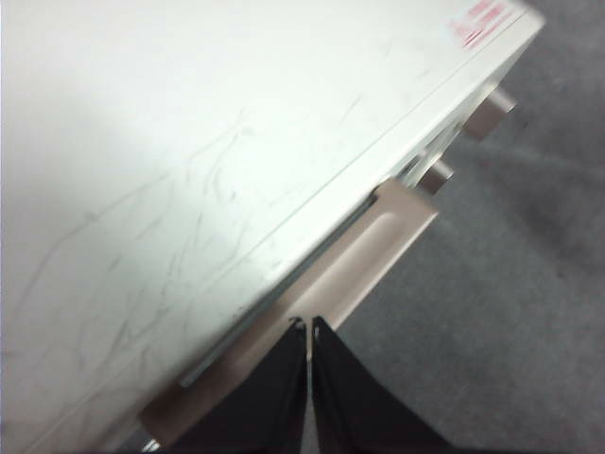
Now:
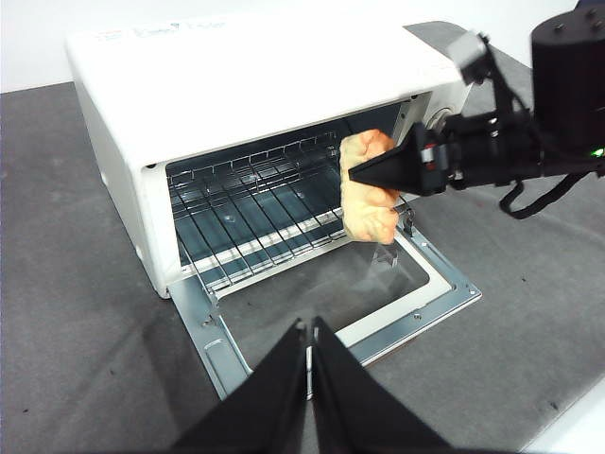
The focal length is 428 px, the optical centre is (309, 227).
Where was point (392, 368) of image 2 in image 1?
out of view
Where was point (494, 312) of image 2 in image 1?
[535, 345]
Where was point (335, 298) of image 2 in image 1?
hidden
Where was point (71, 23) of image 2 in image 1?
out of view
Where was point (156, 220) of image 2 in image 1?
out of view
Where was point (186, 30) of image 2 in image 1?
out of view
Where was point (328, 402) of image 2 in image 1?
on the gripper
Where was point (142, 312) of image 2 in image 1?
out of view
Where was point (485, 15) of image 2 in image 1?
out of view
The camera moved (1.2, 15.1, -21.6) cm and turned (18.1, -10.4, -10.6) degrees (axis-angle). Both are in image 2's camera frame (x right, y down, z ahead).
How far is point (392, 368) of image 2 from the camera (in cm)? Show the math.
In image 1: out of view, so can't triangulate
Depth by eye ~ 43.7 cm
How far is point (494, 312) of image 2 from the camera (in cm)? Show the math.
In image 1: (535, 345)
Lens distortion: small
Without the rotation = (535, 345) rotated by (-18.1, 10.4, 10.6) degrees = (654, 606)
Parallax in y = 606 - 312 = 294 px
Pixels from centre = 606 - 227 = 379 px
Depth = (focal length * move down - pixels from centre * move ahead) / parallax = (428 * 15.1 - 379 * (-21.6)) / 294 = (6462.8 - (-8186.4)) / 294 = 14649.2 / 294 = 49.8 cm
